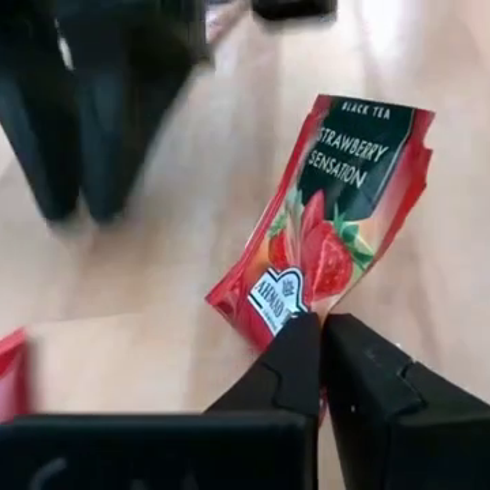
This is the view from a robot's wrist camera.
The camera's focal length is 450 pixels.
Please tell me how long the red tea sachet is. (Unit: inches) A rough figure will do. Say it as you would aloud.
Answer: three inches
